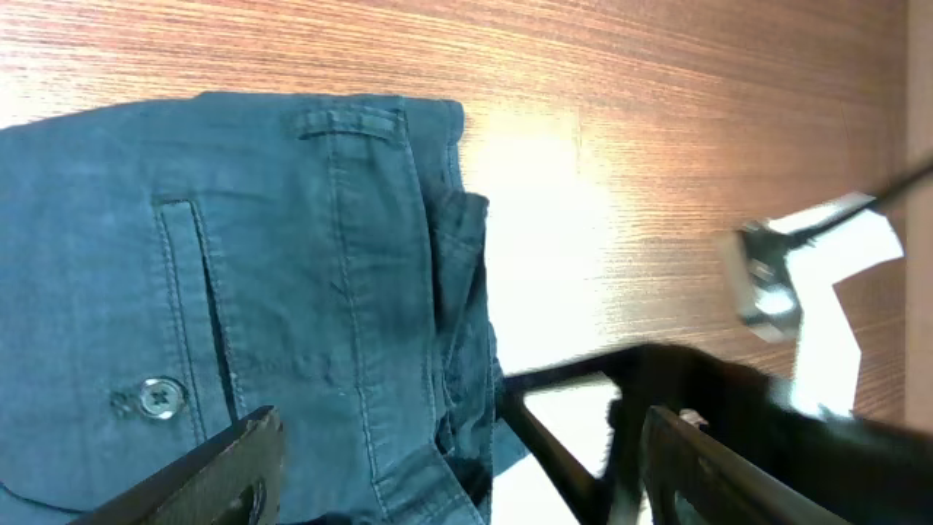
(1) Left or right of the gripper: the denim at (x=244, y=231)?
Solution: Left.
(2) What is the projected distance from the fingertips to the denim at (x=244, y=231) along the approach direction?
Solution: 12.5 centimetres.
